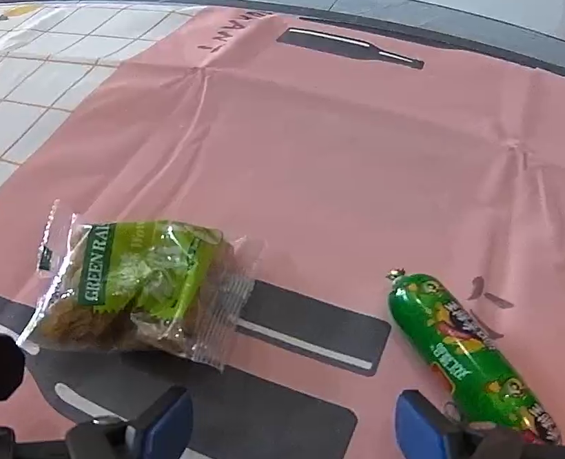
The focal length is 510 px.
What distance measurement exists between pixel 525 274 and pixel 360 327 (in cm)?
7.8

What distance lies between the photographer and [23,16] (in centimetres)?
40.6

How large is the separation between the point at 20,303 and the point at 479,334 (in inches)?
7.02

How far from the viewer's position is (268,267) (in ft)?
0.678

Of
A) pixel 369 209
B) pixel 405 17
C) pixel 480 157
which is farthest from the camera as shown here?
pixel 405 17

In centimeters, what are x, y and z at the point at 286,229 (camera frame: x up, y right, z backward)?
(0.0, 0.2, -22.0)

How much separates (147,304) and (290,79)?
18.3 centimetres

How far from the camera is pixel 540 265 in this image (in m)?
0.206

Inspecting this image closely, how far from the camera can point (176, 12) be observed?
14.92 inches

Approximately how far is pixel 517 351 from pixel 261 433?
0.330 feet

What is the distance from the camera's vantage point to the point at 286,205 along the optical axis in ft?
0.754

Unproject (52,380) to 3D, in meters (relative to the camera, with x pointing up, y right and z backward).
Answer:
(-0.054, -0.085, -0.172)

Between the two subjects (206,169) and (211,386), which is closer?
(211,386)

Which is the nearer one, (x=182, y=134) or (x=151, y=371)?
(x=151, y=371)

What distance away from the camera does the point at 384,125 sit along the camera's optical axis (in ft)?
0.886

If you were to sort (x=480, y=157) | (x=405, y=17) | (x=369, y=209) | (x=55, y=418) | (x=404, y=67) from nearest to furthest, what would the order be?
1. (x=55, y=418)
2. (x=369, y=209)
3. (x=480, y=157)
4. (x=404, y=67)
5. (x=405, y=17)

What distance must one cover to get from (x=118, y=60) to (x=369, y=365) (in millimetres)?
262

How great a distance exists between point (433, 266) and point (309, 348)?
0.210 ft

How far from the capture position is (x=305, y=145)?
25.9cm

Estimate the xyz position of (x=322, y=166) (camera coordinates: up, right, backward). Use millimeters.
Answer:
(30, 19, -247)

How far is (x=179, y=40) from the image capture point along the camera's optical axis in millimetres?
341

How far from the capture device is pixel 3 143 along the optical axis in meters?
0.270

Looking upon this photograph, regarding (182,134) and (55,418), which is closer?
(55,418)
